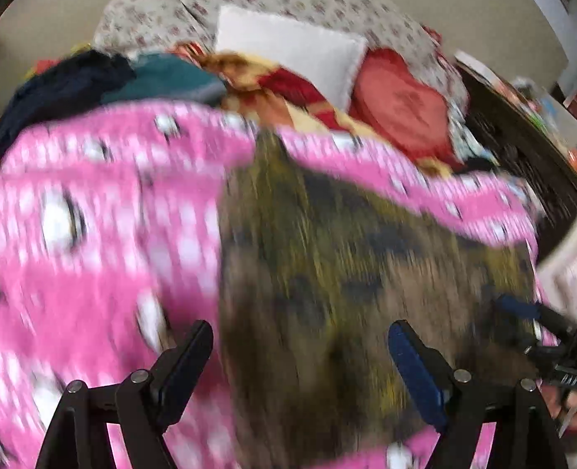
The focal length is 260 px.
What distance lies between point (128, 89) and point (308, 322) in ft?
1.409

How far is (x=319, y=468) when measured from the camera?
116 millimetres

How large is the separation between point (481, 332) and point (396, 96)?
66.4 centimetres

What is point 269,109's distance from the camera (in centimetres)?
47.9

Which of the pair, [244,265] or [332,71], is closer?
[244,265]

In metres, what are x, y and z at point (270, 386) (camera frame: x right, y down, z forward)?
(-0.012, 0.090, 0.132)

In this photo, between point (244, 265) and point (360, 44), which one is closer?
point (244, 265)

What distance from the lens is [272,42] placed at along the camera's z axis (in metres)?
0.490

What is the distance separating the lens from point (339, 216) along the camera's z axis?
200 millimetres

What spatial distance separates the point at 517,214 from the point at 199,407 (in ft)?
2.393

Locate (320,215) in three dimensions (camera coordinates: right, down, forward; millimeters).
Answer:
(24, -15, 193)

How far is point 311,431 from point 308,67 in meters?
0.666

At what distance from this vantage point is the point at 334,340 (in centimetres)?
16.1

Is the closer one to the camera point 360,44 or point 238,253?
point 238,253

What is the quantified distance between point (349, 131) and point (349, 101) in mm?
230

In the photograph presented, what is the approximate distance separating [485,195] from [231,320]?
0.617 m

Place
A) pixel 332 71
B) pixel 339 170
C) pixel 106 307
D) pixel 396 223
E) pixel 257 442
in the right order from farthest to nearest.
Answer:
pixel 332 71, pixel 339 170, pixel 396 223, pixel 106 307, pixel 257 442

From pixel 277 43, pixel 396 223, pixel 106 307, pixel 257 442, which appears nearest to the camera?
pixel 257 442

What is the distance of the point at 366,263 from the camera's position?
0.189 metres

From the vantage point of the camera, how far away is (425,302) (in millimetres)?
199

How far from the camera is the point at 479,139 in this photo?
861 millimetres

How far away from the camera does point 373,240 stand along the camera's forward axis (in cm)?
19.8

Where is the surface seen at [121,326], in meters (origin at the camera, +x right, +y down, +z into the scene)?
(-0.113, 0.059, 0.136)
